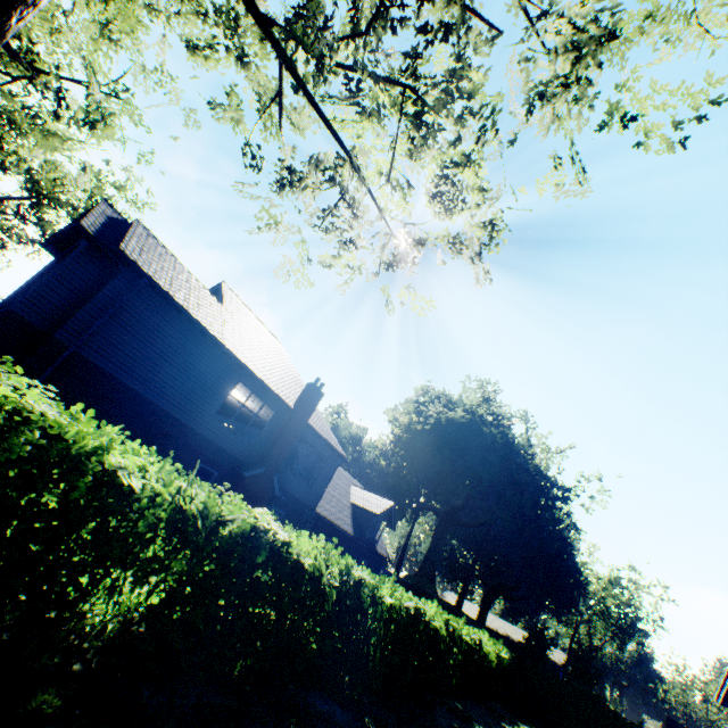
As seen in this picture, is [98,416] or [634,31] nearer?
[634,31]

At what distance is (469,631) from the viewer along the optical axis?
14.8 m

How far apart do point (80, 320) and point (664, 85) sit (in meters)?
14.9

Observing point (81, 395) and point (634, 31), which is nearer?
point (634, 31)

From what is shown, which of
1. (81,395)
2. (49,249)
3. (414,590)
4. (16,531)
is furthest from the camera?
(414,590)

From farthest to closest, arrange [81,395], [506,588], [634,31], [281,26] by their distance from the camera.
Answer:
[506,588] → [81,395] → [634,31] → [281,26]

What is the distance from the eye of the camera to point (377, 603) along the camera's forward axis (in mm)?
8633

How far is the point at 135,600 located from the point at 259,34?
9397 millimetres

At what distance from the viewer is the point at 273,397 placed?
18.1m

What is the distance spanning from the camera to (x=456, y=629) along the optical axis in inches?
534

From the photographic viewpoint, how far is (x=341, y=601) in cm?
825

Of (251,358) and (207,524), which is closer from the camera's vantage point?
(207,524)

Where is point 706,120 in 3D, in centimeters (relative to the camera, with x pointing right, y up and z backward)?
(367, 261, -389)

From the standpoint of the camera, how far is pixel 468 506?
5119 cm

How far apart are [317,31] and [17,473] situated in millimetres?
5698

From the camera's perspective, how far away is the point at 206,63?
7.08 meters

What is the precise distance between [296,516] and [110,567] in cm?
1666

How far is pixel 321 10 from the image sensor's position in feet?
15.9

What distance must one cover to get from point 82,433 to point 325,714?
7.06 meters

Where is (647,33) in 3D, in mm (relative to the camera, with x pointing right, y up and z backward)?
(4964, 5780, -6367)

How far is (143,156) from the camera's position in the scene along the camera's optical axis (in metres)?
7.38

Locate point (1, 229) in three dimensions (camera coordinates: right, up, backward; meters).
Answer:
(-28.80, 10.72, -28.94)

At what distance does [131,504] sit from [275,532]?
2543 millimetres
